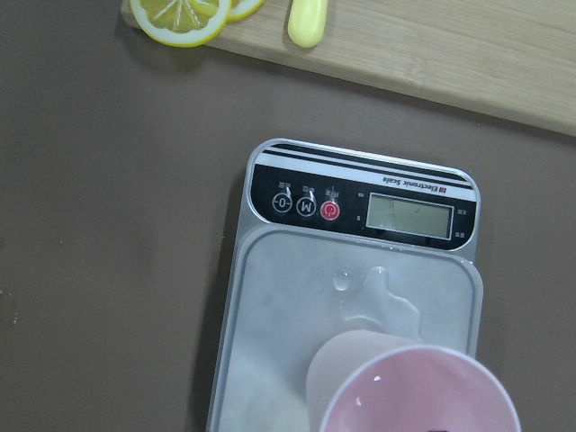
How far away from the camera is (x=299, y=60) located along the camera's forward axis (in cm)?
26.3

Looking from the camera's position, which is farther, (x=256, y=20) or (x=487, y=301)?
(x=487, y=301)

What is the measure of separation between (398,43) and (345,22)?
0.120ft

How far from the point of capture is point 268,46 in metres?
0.257

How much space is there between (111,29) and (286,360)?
0.228 m

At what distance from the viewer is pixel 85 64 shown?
260 mm

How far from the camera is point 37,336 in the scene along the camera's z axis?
0.247 metres

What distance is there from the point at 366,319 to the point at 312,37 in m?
0.170

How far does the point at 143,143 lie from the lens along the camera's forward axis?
0.261m

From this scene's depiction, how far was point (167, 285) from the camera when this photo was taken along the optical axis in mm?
258

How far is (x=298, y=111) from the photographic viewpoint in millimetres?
274

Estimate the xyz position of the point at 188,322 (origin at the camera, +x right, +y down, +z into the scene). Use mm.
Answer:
(-61, 64, 258)

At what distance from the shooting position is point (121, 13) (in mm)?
264

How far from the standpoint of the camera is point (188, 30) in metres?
0.246

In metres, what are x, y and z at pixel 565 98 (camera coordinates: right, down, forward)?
(0.186, -0.081, 0.279)

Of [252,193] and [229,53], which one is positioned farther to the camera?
[229,53]

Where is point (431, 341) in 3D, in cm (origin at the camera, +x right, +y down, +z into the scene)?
(8.1, 7.0, 23.7)

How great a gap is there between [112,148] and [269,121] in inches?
3.91

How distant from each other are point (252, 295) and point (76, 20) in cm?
20.4

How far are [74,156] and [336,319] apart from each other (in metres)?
0.185
